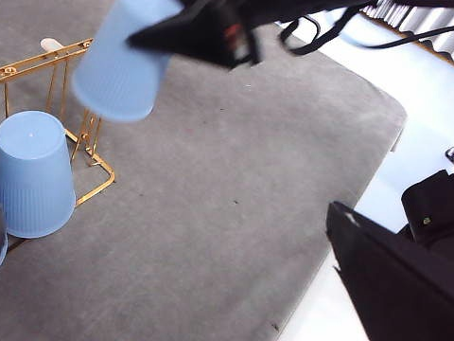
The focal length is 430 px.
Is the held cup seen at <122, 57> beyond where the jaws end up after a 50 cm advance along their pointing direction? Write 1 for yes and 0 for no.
0
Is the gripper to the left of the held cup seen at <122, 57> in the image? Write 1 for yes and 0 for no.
0
